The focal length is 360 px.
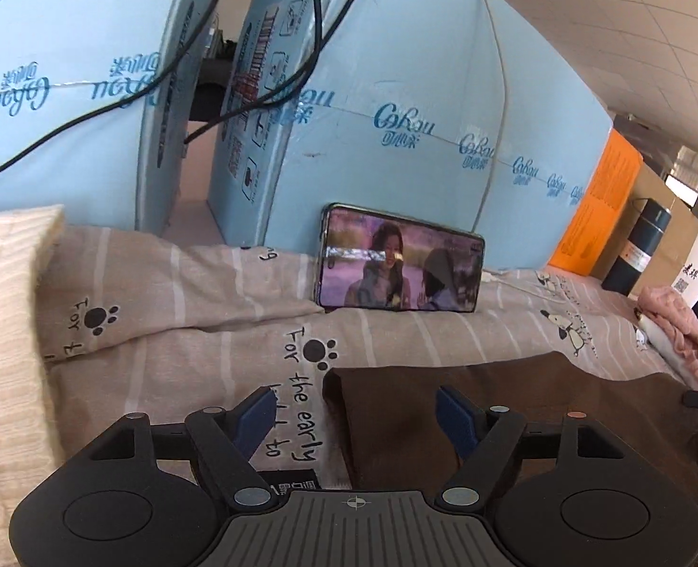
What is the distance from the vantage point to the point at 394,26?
17.6 cm

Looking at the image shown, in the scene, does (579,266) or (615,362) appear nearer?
(615,362)

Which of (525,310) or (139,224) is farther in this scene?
(525,310)

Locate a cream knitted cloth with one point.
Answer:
[4, 312]

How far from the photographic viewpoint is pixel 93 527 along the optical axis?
3.9 cm

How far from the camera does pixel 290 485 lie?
126 mm

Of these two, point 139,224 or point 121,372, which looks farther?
point 139,224

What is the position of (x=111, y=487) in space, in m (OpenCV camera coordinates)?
(-0.050, 0.041, 0.052)

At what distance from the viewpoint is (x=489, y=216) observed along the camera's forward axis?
331mm

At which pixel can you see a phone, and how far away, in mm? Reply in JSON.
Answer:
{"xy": [398, 260], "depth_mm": 260}

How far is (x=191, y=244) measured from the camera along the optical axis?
28.3 centimetres

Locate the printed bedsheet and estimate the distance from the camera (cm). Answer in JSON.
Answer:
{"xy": [204, 331], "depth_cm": 17.5}

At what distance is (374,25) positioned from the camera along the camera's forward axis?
17.1 cm

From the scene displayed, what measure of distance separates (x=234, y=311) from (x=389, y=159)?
144 mm

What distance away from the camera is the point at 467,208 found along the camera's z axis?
30.6 cm

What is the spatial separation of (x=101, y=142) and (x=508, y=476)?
23.7 centimetres

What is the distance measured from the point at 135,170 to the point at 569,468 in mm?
235

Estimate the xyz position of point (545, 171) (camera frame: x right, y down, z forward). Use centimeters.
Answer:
(21.7, -12.9, 34.0)

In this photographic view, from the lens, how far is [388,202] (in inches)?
10.10

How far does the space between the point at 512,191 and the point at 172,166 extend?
324 mm
